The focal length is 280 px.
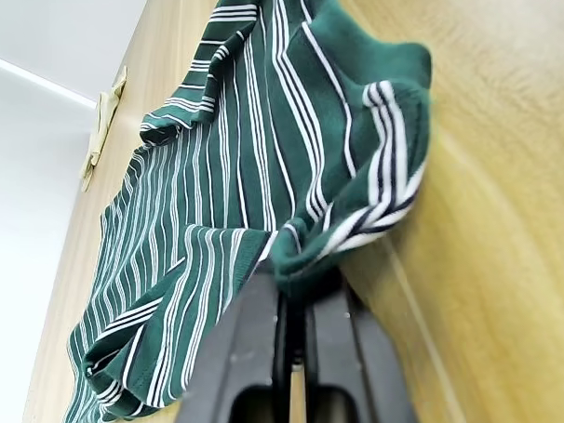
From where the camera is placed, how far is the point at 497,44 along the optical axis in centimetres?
8.6

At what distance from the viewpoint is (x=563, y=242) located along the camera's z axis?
6.3cm

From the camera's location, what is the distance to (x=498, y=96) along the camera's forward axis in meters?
0.08

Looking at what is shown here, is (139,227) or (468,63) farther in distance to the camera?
(139,227)

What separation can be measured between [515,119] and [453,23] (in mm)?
45

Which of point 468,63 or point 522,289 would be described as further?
point 468,63

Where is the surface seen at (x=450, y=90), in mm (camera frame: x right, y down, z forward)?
(55, -39, 92)

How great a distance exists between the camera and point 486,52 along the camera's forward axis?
88 millimetres

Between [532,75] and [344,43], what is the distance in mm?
62

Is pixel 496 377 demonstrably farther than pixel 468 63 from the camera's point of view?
No

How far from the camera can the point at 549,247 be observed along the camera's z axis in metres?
0.07

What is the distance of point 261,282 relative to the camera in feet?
0.23

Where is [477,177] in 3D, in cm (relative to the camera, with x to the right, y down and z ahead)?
(5.6, -1.0, 8.0)

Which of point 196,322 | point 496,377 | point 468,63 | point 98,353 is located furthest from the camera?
point 98,353

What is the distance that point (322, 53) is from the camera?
114mm

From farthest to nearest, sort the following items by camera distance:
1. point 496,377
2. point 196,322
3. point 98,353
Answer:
1. point 98,353
2. point 196,322
3. point 496,377

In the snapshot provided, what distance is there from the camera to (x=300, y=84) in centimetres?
12.1

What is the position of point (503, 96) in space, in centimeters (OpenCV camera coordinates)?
(6.4, -3.3, 8.1)

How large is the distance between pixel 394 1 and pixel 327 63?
4.5 centimetres

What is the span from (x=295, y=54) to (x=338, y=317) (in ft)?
0.36

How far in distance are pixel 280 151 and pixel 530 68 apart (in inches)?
3.43

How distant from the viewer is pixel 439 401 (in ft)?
0.24

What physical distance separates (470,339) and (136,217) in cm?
32.0
